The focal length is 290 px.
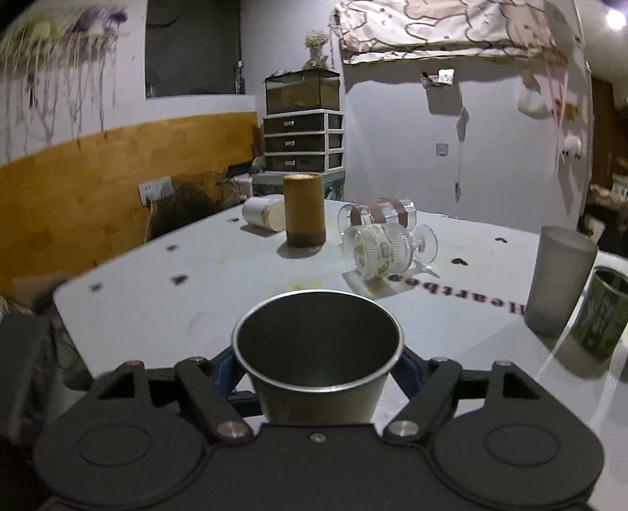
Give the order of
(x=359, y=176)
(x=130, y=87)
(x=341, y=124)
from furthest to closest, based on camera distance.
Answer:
(x=359, y=176) > (x=341, y=124) > (x=130, y=87)

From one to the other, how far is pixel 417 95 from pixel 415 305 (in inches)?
42.33

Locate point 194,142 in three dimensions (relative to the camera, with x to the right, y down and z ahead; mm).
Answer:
(-581, -604, 1172)

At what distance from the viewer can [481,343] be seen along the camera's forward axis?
10.27 inches

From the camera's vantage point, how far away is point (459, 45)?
0.78 m

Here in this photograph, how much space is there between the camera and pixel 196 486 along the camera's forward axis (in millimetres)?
38

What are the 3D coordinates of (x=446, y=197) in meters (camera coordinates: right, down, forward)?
(0.540, -0.324, 1.147)

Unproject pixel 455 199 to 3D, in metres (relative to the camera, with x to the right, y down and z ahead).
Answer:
(0.575, -0.313, 1.126)

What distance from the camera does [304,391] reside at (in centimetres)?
8.7

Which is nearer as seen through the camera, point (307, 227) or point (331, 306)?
point (331, 306)

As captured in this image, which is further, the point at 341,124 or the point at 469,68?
the point at 341,124

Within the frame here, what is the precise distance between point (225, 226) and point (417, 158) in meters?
0.90

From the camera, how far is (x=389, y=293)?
35.7cm

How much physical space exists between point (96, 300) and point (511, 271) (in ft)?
2.12

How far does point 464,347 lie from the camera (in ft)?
0.85

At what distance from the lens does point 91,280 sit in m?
0.41

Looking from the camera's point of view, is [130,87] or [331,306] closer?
[331,306]

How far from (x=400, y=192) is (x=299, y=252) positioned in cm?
92.9

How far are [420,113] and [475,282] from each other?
0.98 meters

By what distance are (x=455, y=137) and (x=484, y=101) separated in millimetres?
212

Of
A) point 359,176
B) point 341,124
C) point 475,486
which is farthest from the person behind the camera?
point 359,176

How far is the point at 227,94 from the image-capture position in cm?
126.0

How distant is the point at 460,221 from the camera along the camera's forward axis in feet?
1.94
